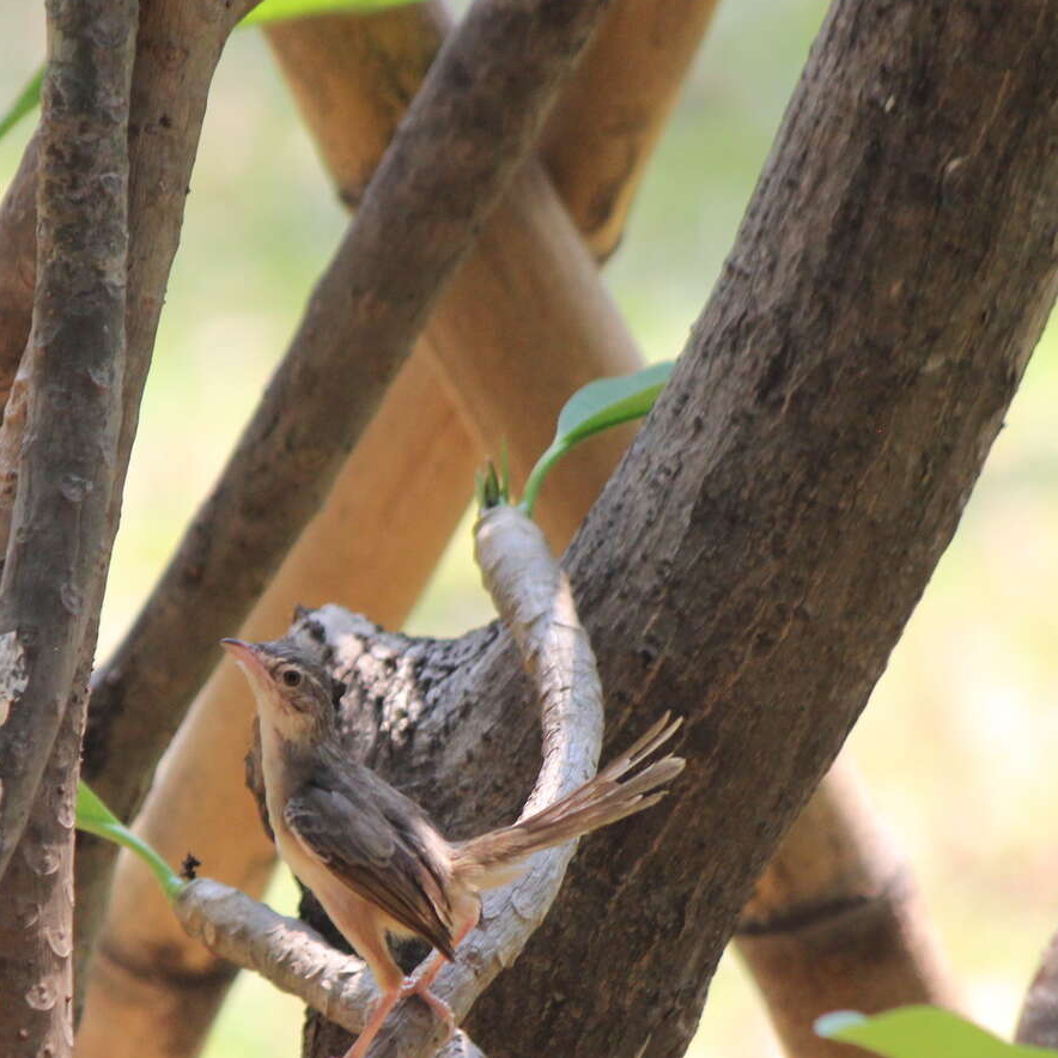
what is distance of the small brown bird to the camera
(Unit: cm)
67.0 cm
